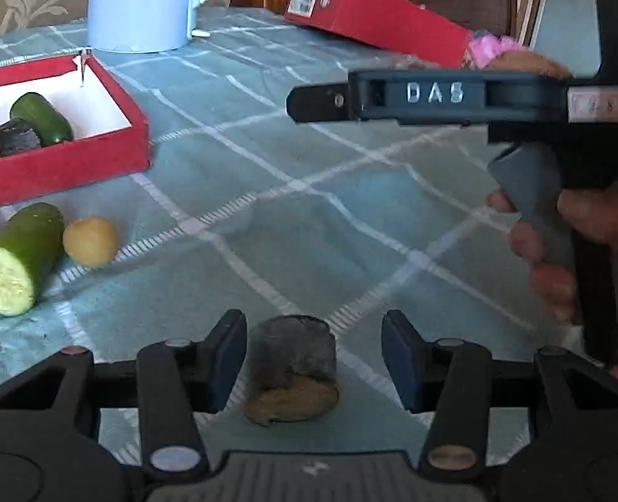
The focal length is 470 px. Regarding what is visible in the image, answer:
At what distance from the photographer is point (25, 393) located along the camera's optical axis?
7.7cm

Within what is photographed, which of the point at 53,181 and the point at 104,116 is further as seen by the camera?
the point at 104,116

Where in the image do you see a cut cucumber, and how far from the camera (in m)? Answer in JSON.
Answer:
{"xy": [18, 258], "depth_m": 0.174}

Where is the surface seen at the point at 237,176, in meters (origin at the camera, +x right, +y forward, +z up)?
(-0.049, 0.319, 0.051)

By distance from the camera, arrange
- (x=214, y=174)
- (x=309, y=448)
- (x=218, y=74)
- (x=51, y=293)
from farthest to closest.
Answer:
(x=218, y=74) > (x=214, y=174) > (x=51, y=293) > (x=309, y=448)

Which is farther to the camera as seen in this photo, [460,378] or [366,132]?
[366,132]

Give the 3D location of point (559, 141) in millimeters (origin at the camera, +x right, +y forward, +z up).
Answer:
(105, 174, 44)

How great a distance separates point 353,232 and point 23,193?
0.206 metres

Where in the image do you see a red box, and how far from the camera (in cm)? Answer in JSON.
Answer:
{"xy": [378, 15], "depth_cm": 68.0}

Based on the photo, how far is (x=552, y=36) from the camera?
9.047ft

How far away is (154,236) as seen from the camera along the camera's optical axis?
9.90 inches

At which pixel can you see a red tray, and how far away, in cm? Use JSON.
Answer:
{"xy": [5, 182], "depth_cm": 23.6}

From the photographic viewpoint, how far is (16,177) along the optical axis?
0.239 meters

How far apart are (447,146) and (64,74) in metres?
0.375

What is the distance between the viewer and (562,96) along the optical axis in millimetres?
157

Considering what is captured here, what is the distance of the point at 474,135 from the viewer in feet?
1.520

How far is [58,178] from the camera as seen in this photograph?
0.260 meters

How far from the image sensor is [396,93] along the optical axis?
17.5 centimetres

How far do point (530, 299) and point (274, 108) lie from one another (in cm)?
29.5

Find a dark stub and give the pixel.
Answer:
(294, 371)

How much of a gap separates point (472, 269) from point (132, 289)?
19.1 cm

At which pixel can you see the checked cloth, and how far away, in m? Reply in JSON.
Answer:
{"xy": [321, 198], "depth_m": 0.311}
